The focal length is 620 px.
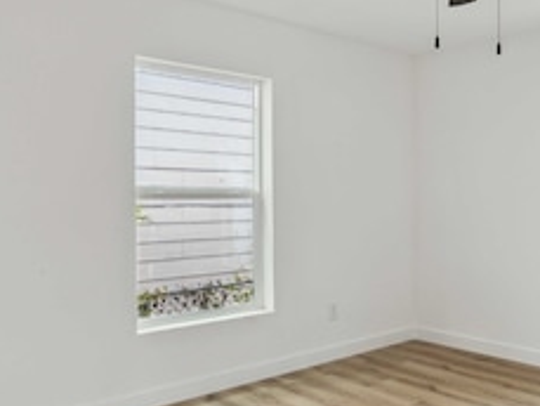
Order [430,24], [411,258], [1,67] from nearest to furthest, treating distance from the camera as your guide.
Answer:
[1,67]
[430,24]
[411,258]

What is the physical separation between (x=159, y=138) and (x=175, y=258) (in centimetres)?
76

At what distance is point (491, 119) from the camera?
4641 mm

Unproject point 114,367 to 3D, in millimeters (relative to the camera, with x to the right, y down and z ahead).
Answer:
(-846, 943, 3719)

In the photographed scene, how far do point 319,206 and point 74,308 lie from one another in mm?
1861

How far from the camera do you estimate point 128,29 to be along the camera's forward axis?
3.77m

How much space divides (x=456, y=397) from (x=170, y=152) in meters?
2.36

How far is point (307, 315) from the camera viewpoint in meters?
4.59

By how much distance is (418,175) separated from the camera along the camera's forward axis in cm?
527

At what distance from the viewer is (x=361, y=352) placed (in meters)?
4.88

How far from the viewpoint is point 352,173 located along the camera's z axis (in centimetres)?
484

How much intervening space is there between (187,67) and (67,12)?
0.76 meters

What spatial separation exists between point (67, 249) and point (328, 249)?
1916 mm

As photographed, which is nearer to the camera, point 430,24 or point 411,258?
point 430,24

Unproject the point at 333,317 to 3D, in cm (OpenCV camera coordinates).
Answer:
(53, 89, 474)

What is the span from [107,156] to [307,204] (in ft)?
4.94

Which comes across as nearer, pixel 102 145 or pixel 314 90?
pixel 102 145

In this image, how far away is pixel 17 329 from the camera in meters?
3.40

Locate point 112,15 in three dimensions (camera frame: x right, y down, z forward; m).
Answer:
(-0.84, -1.04, 3.70)

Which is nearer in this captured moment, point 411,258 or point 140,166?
point 140,166

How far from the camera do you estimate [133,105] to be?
3.77 meters

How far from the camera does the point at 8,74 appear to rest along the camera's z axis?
11.1 ft

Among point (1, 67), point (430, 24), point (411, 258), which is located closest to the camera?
point (1, 67)
